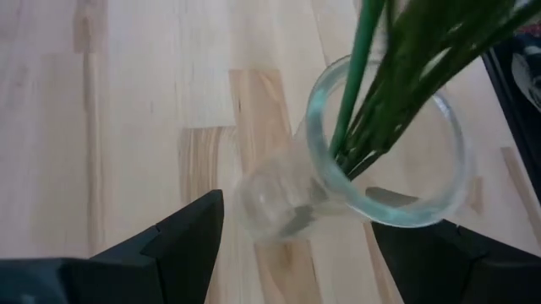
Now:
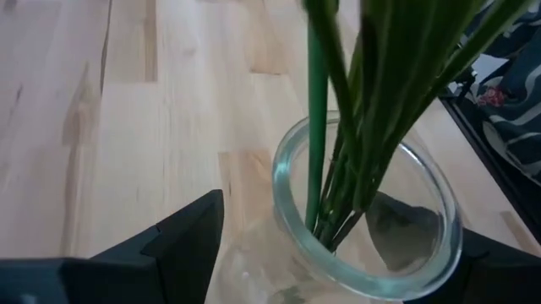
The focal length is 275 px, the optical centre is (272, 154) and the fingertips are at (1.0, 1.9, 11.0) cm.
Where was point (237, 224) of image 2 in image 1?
[247, 139]
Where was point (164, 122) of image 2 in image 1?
[174, 34]
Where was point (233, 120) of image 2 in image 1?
[244, 35]
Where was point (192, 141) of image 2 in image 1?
[202, 56]
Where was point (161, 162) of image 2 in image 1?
[173, 76]
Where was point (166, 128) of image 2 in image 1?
[177, 41]
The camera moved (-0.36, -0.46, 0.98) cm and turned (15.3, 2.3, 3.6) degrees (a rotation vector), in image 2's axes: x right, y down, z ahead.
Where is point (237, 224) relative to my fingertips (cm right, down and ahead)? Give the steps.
Match in image 1: (247, 139)
Lens distortion: small
Without the rotation = (247, 139) rotated by (-15.3, -2.3, -3.6) degrees = (237, 215)
Parallax in y = 215 - 224 = -9 px, too small to triangulate
Estimated depth: about 21.3 cm
Right of the camera = (x - centre x) * depth / focal length = (237 - 272) * 21.3 / 275 = -2.7 cm
Down from the camera = (y - centre y) * depth / focal length = (224 - 154) * 21.3 / 275 = 5.4 cm
Offset = (right, down, depth) - fingertips = (-2.7, 5.4, 21.3) - (1.0, 1.9, 11.0) = (-3.7, 3.5, 10.3) cm
Would the fingertips close on that exact spot? no
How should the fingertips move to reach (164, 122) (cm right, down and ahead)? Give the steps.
Match in image 1: (174, 34)
Lens distortion: small
Without the rotation = (174, 34) rotated by (-15.3, -2.3, -3.6) degrees = (164, 119)
Parallax in y = 119 - 122 = -3 px, too small to triangulate
Estimated depth: about 25.5 cm
Right of the camera = (x - centre x) * depth / focal length = (164 - 272) * 25.5 / 275 = -10.0 cm
Down from the camera = (y - centre y) * depth / focal length = (122 - 154) * 25.5 / 275 = -3.0 cm
Offset = (right, down, depth) - fingertips = (-10.0, -3.0, 25.5) - (1.0, 1.9, 11.0) = (-11.0, -4.9, 14.5) cm
Would the fingertips close on that exact spot? no
